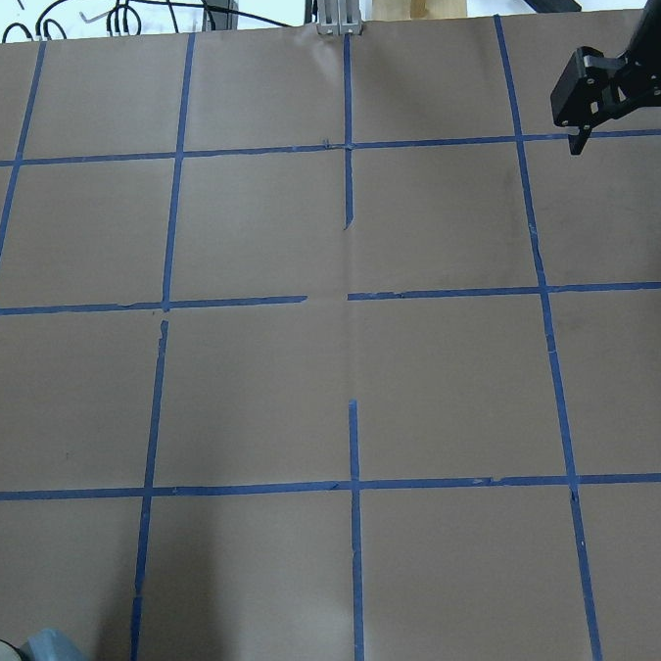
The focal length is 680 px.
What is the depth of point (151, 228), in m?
0.943
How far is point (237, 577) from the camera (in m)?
0.748
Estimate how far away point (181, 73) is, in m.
1.053
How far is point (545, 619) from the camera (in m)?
0.717
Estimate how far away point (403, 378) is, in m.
0.833
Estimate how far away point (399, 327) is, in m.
0.864
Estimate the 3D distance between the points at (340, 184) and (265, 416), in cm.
34.3
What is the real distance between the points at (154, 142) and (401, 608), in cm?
71.1
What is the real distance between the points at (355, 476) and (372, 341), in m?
0.169
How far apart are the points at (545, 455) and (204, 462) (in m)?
0.398
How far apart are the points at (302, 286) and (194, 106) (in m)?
0.350
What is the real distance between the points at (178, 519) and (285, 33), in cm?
74.8
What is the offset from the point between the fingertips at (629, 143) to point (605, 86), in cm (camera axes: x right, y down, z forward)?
-4.2, -2.9, -5.7
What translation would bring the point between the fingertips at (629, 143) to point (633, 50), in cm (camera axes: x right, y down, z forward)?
-4.5, -3.7, -11.0
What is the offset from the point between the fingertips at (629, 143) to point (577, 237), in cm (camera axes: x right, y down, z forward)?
7.2, 4.5, 32.8
